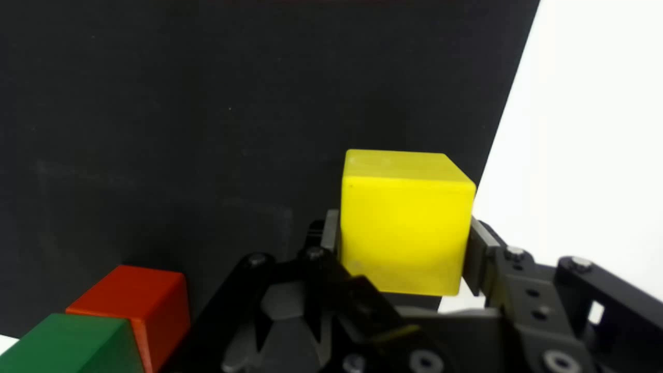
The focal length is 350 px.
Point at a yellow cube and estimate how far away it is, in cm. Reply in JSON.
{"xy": [408, 190], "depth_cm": 13.9}
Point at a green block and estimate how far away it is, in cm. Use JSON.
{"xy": [74, 343], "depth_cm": 18.4}
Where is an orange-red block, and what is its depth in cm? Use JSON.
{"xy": [139, 294], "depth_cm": 22.4}
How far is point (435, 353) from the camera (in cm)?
7.1
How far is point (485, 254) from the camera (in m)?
0.131
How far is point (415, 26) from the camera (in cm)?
17.8
